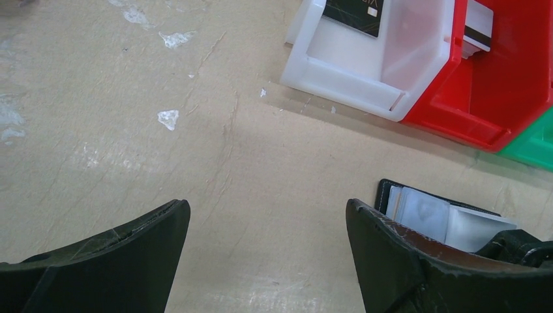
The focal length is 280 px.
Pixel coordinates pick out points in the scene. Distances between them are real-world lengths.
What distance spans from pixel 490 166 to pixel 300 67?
26.5 cm

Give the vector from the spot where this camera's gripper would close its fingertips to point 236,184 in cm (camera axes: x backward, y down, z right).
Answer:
(-9.1, -0.4, -3.0)

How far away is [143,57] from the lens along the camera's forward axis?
0.23m

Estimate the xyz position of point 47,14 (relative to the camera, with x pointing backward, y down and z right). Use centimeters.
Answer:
(-21.3, -11.1, -17.9)

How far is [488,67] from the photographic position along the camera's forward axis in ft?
1.02

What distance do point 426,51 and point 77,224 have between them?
0.31 meters

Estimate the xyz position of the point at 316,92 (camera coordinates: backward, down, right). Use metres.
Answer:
(-0.237, -0.057, 0.030)

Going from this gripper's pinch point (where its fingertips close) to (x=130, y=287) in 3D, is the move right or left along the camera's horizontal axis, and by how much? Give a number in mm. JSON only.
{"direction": "left", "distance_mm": 41}

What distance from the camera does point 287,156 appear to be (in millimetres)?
255

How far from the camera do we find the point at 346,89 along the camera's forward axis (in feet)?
0.78

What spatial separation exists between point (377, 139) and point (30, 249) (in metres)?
0.30

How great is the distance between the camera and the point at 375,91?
23.9 cm

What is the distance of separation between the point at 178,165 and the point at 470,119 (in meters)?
0.27

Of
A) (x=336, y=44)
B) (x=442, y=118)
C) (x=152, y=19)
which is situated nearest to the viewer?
(x=152, y=19)

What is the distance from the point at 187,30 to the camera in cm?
24.3

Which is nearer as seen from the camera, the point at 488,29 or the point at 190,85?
the point at 190,85

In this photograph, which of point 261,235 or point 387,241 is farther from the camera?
point 261,235

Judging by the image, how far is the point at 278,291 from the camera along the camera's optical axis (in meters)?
0.24

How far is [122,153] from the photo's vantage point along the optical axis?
0.22m

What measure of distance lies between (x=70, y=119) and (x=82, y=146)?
0.073 ft

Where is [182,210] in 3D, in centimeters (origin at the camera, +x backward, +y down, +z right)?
(-13.7, 2.5, -4.8)

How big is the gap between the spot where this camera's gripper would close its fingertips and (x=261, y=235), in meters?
0.10

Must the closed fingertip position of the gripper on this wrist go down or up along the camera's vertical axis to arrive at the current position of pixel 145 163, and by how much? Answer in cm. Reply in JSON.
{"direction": "up", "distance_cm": 2.1}

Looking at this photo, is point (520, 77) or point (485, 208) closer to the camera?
point (520, 77)

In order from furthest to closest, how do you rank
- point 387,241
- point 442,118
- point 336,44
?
point 336,44 > point 442,118 > point 387,241

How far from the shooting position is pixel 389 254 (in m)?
0.09

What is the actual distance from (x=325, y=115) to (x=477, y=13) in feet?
0.71
